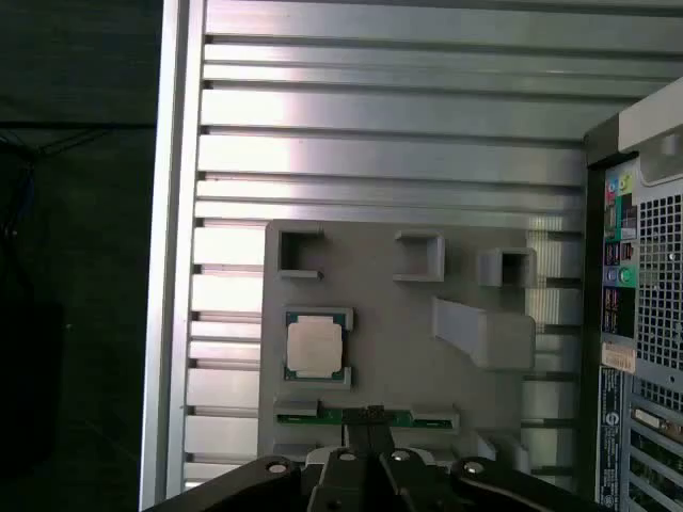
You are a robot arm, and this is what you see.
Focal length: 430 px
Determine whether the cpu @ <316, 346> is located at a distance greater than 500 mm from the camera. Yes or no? No.
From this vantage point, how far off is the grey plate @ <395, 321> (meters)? 0.350 m.
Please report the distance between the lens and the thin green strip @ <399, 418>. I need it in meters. 0.335 m.
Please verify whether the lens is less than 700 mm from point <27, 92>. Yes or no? No.
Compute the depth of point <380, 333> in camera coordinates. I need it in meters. 0.349 m.
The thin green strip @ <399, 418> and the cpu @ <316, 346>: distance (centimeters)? 8.8 cm.
